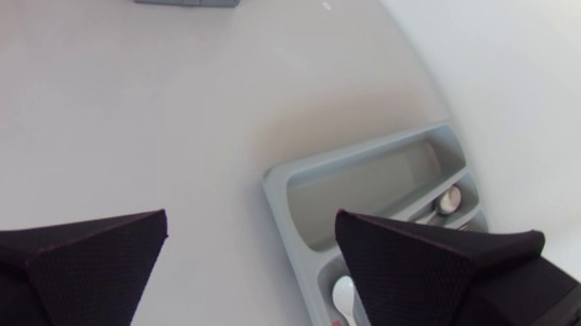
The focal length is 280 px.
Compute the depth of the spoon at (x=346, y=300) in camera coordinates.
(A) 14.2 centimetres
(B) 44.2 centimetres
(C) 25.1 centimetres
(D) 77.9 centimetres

(C)

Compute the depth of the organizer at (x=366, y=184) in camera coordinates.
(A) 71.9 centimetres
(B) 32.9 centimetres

(B)

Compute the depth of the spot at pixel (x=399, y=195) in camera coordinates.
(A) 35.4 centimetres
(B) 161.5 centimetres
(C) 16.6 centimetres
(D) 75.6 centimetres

(A)

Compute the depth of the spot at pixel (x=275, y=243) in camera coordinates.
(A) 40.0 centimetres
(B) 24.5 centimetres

(B)

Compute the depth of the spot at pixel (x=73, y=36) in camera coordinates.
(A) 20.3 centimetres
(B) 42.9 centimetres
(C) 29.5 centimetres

(A)

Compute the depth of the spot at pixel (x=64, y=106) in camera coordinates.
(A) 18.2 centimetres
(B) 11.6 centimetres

(A)

